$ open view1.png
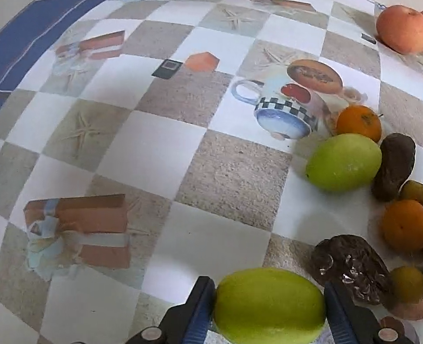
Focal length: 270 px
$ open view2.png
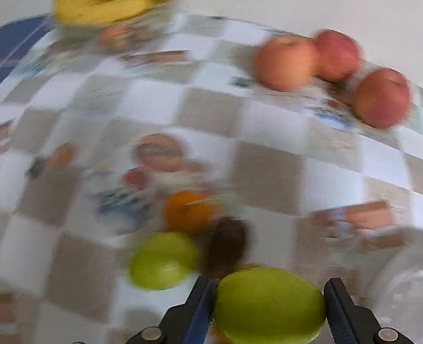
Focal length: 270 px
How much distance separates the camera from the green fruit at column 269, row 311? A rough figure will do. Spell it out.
nine centimetres

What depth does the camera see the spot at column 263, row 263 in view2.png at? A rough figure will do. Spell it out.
twenty centimetres

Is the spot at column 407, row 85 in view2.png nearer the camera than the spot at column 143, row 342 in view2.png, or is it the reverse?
the spot at column 143, row 342 in view2.png

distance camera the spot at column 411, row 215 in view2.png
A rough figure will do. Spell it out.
twenty-two centimetres

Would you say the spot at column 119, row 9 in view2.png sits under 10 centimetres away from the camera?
no

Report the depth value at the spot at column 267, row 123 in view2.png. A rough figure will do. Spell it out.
twenty-seven centimetres

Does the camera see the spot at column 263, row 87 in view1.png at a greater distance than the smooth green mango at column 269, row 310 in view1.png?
yes

